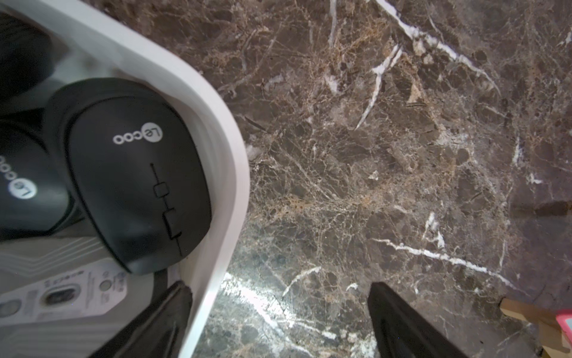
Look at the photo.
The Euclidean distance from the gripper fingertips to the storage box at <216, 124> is 3.0 inches.
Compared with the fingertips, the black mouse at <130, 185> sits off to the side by 2.8 inches left.
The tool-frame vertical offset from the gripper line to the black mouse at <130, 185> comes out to 1.7 inches up.
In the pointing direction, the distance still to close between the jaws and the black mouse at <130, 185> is 0.8 inches.
